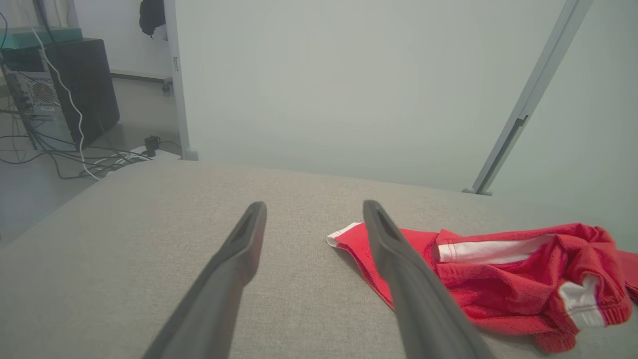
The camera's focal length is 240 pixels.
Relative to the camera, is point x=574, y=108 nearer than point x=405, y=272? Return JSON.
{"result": false}

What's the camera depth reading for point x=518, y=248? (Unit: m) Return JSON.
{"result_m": 0.262}

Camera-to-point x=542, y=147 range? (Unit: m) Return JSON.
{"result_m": 0.791}

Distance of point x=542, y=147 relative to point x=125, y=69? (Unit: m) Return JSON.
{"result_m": 3.670}

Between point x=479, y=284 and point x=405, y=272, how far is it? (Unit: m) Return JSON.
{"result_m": 0.246}

